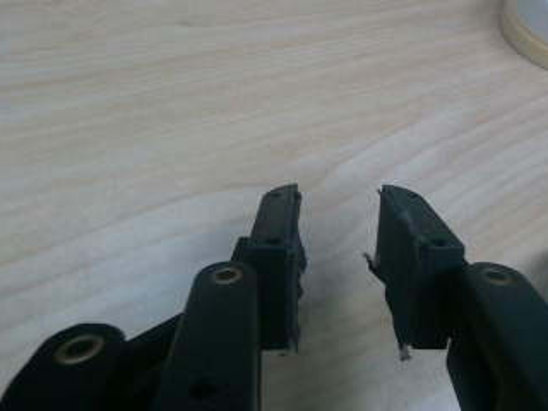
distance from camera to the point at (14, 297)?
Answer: 123 millimeters
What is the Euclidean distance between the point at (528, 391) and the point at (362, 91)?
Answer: 143 millimeters
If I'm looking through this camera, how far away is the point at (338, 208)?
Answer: 138 millimeters
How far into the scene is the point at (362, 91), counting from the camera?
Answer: 167 millimeters
